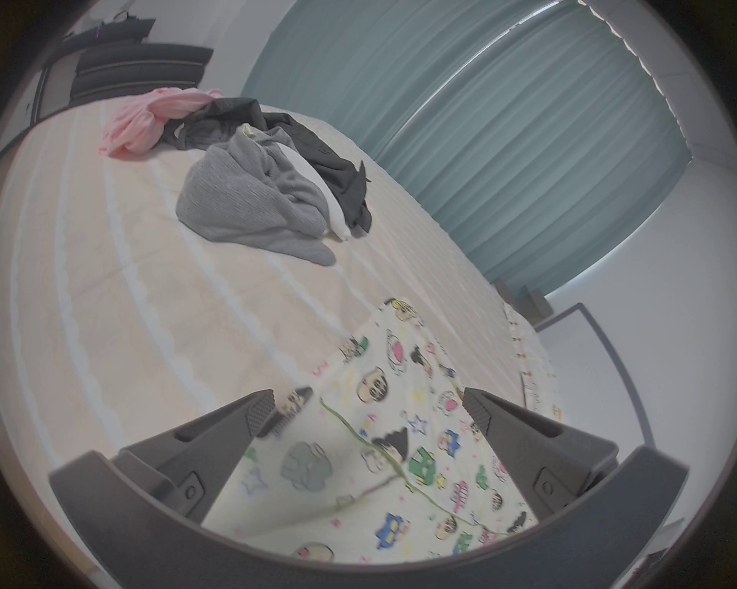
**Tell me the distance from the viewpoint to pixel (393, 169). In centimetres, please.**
122.7 cm

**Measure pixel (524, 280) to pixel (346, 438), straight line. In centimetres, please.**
175.7 cm

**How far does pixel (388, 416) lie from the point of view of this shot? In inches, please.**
8.2 in

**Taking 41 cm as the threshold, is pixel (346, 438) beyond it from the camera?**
no

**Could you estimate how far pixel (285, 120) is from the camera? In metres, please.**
0.316 m

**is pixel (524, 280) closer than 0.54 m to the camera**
no

